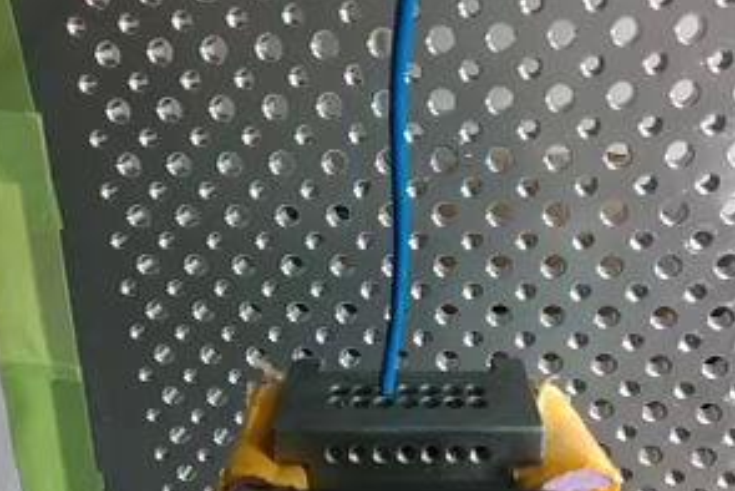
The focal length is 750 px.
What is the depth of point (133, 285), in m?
0.309
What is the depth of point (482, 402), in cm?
12.0
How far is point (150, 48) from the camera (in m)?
0.268
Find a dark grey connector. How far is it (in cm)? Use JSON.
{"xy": [407, 407], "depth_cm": 11.9}
